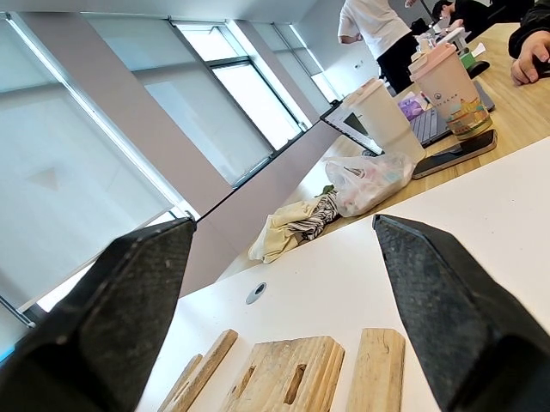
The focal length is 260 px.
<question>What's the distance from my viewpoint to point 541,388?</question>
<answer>About 4.2 cm.</answer>
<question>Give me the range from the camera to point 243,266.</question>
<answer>About 85.4 cm.</answer>
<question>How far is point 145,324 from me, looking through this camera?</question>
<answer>About 7.0 cm.</answer>
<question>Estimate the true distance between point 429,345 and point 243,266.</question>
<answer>About 81.3 cm.</answer>
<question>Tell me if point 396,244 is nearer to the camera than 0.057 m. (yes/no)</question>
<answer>No.</answer>
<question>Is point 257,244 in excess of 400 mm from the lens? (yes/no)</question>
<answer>Yes.</answer>
